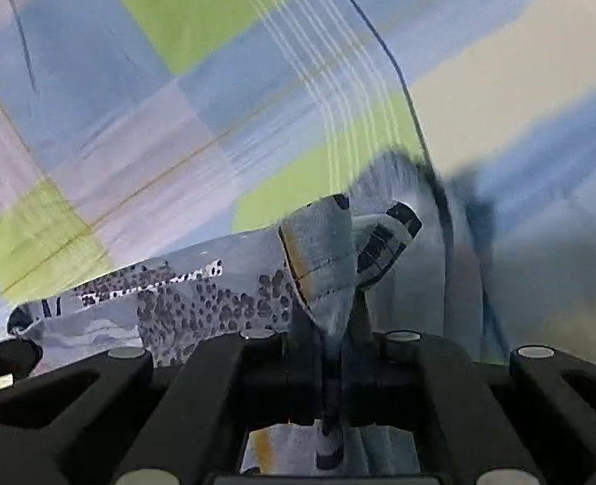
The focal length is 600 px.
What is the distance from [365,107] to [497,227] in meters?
0.23

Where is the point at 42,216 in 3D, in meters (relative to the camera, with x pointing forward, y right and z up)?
(0.607, -0.269, 0.022)

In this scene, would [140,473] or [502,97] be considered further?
[502,97]

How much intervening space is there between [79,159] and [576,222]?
47.6cm

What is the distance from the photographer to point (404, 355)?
0.326ft

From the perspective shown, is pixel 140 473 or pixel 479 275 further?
pixel 479 275

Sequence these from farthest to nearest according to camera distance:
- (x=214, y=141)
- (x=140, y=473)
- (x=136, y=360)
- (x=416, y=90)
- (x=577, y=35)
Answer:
(x=214, y=141), (x=416, y=90), (x=577, y=35), (x=136, y=360), (x=140, y=473)

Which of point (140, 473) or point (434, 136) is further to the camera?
point (434, 136)

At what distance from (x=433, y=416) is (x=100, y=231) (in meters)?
0.57

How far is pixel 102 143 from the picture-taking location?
56.5 cm

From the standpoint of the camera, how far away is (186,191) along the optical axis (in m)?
0.57

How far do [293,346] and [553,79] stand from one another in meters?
0.29

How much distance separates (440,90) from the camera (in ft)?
1.37

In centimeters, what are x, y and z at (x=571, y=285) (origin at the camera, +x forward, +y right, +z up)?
(22.5, 10.7, -1.9)

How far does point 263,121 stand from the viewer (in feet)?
1.76

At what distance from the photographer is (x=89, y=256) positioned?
2.023 feet

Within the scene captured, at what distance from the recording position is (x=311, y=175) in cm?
47.0

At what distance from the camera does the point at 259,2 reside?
505 millimetres

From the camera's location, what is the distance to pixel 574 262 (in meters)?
0.23

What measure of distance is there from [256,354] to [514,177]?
0.756 feet

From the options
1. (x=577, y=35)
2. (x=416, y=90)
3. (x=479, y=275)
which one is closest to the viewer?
(x=479, y=275)

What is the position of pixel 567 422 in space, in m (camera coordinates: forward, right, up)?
(0.069, 0.033, -0.023)
